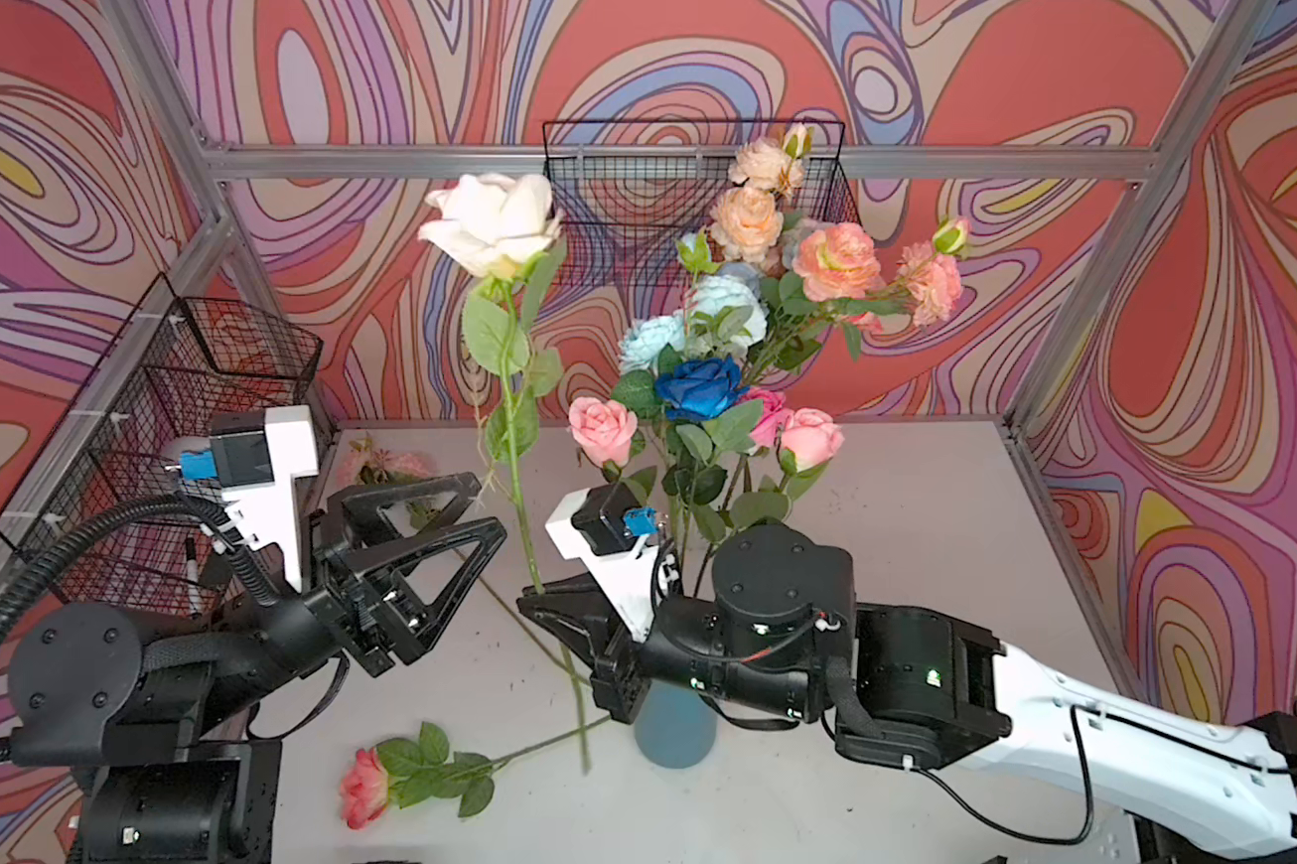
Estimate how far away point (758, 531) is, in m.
0.38
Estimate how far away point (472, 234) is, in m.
0.41
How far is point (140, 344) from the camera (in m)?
0.78
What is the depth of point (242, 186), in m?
0.95
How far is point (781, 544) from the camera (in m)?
0.38
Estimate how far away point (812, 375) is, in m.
1.22
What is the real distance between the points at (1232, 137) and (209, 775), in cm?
117.7
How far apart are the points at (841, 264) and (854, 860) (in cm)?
62.9
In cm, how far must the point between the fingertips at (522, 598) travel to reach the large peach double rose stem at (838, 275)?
41.4
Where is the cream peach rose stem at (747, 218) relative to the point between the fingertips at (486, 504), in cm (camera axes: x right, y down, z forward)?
19.8, -28.0, 29.0
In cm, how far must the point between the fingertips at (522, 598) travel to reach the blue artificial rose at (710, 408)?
21.4
